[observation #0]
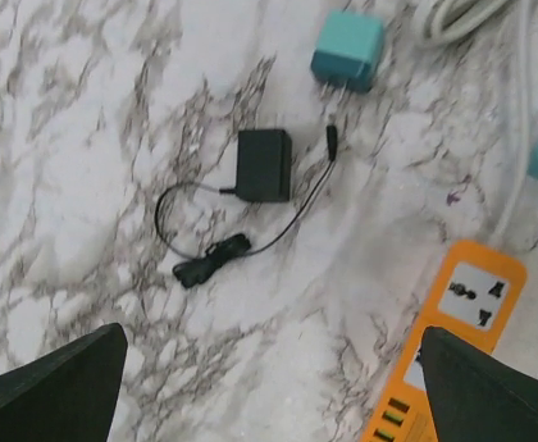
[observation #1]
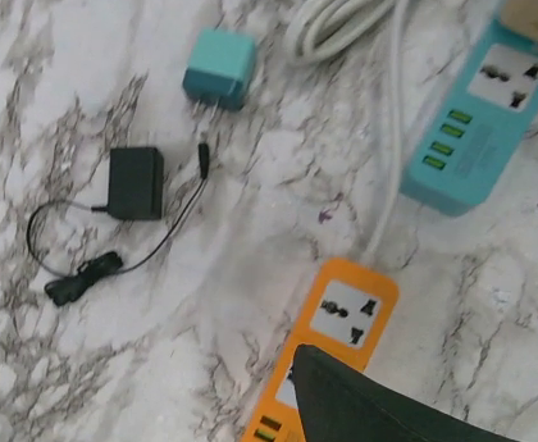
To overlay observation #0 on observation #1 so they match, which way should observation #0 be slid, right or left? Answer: left
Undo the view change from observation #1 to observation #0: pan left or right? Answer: right
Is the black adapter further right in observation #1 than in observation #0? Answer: no
